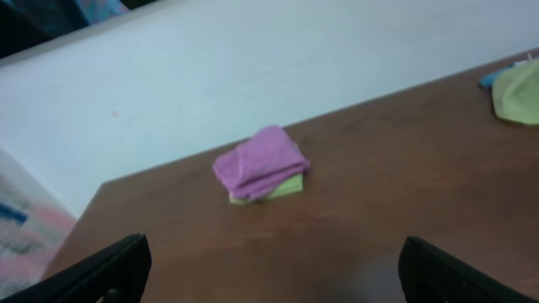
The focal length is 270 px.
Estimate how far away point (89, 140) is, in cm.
77.9
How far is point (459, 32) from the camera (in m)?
0.685
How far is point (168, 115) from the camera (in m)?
0.753
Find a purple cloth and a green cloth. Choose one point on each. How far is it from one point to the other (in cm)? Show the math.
Purple cloth: pixel (264, 160), depth ≈ 49.5 cm
Green cloth: pixel (515, 87), depth ≈ 52.6 cm
Difference across the image ≈ 50.6 cm
Depth difference = 52.6 - 49.5 = 3.1 cm
Straight-line distance = sqrt(difference across the image^2 + depth difference^2) = sqrt(50.6^2 + 3.1^2) = 50.7 cm
